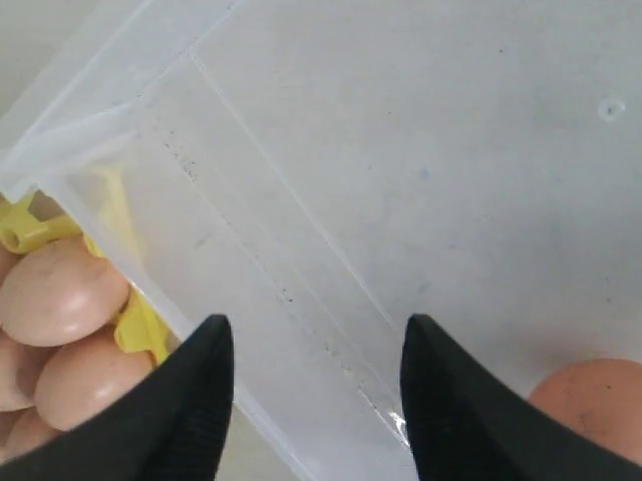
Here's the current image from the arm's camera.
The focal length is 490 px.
| the brown egg at (x=63, y=293) forward distance from tips along the approach axis | 3.2 inches |
| the brown egg at (x=63, y=293) sideways distance from gripper | 4.1 inches to the left |
